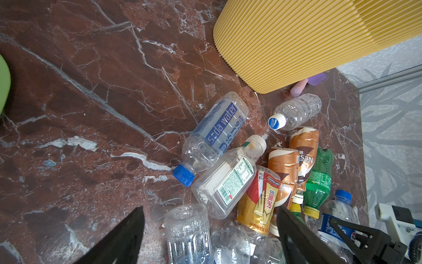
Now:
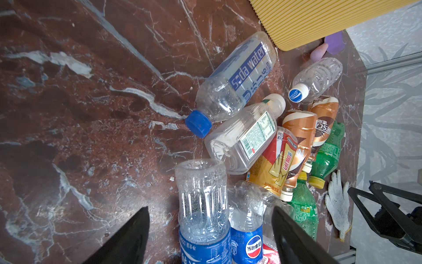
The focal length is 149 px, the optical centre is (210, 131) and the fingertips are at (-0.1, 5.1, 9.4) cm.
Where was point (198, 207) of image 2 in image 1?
[182, 255]
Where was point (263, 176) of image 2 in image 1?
[248, 216]
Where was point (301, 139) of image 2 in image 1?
[285, 175]
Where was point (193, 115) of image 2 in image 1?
[177, 170]
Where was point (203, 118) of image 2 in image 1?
[186, 172]
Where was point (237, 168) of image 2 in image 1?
[218, 214]
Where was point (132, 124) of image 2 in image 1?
[128, 182]
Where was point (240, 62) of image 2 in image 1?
[214, 121]
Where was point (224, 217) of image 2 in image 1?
[208, 262]
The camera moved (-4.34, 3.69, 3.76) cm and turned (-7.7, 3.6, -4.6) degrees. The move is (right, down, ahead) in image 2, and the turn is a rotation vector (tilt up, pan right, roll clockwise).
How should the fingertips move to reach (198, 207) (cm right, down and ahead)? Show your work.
In image 1: (182, 255)
Lens distortion: small
Without the rotation = (182, 255) rotated by (7.7, -3.6, 4.6) degrees = (167, 223)
Parallax in x = 167 - 198 = -31 px
Pixels from centre = 167 - 210 = -43 px
Depth = (focal length * move right - pixels from centre * move ahead) / parallax = (149 * (-4.34) - (-43) * 3.76) / (-31) = (-646.66 - (-161.68)) / (-31) = -484.98 / (-31) = 15.6 cm
Right of the camera: about -1.3 cm
Down from the camera: about 7.5 cm
From the fingertips = (right, down, depth) - fingertips = (-1.3, 7.5, 15.6) - (-0.1, 5.1, 9.4) = (-1.2, 2.4, 6.2) cm
Is that point where the fingertips would close? no
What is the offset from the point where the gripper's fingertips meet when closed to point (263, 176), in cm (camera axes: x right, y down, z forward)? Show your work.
In image 1: (248, 216)
Lens distortion: small
Without the rotation = (248, 216) rotated by (7.7, -3.6, 4.6) degrees = (230, 193)
Parallax in x = 230 - 263 = -33 px
Pixels from centre = 230 - 210 = 20 px
Depth = (focal length * move right - pixels from centre * move ahead) / parallax = (149 * (-4.34) - 20 * 3.76) / (-33) = (-646.66 - 75.2) / (-33) = -721.86 / (-33) = 21.9 cm
Right of the camera: about 7.8 cm
Down from the camera: about 6.2 cm
From the fingertips = (right, down, depth) - fingertips = (7.8, 6.2, 21.9) - (-0.1, 5.1, 9.4) = (7.9, 1.1, 12.5) cm
Is that point where the fingertips would close? no
